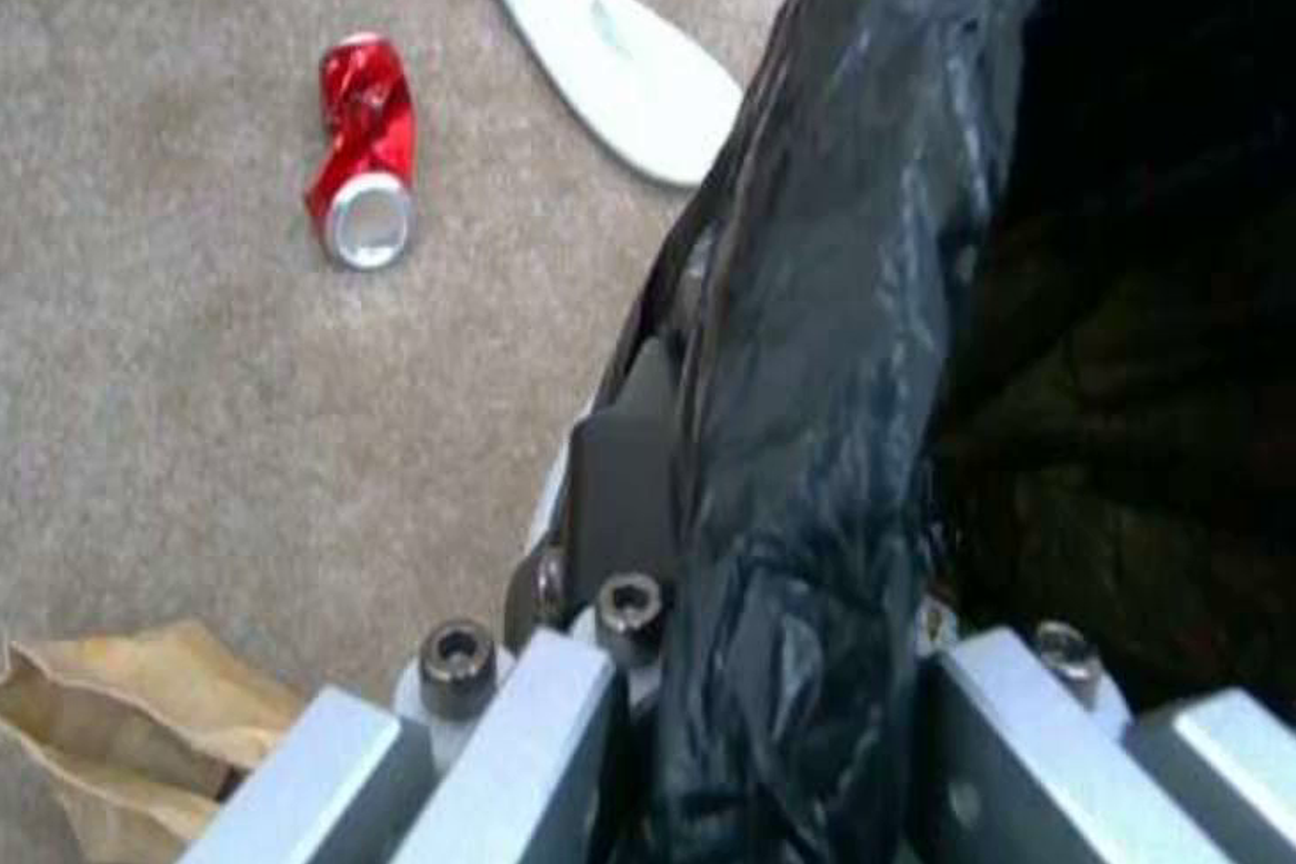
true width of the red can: 6 cm
